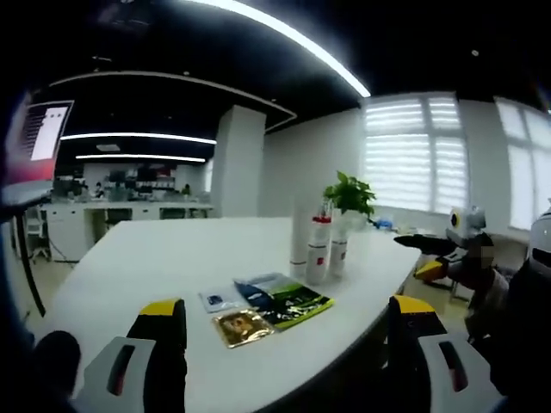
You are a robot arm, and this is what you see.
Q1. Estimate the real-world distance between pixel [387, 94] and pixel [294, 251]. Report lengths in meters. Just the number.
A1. 3.1

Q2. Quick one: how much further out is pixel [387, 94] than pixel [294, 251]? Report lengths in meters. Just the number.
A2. 1.6

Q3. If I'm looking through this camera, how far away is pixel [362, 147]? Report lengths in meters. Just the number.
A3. 2.5

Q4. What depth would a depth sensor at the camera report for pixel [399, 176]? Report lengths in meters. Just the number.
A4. 2.1

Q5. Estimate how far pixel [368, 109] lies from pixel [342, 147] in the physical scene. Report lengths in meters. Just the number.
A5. 0.8

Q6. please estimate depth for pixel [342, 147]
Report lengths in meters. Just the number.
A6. 2.7

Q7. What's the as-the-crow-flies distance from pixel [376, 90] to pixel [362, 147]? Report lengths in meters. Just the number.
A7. 1.1

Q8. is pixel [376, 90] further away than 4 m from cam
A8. no

